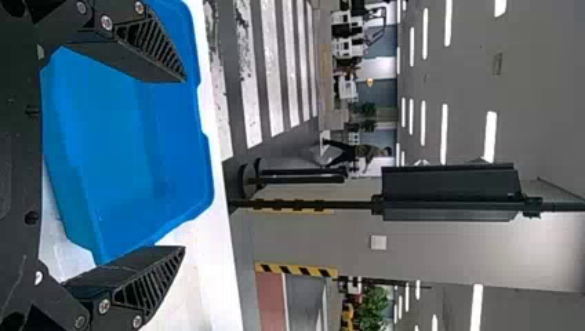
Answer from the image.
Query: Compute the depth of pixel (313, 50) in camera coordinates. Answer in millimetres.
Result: Depth: 6401 mm.
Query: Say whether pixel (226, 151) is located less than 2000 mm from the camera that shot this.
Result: Nope
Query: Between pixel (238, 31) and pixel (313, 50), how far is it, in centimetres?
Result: 409.9 cm or so.
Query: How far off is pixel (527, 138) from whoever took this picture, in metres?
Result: It's about 3.064 m away.
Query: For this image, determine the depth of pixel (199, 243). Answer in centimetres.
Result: Pixel (199, 243) sits about 60.2 cm away.
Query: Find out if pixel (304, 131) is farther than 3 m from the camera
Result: Yep
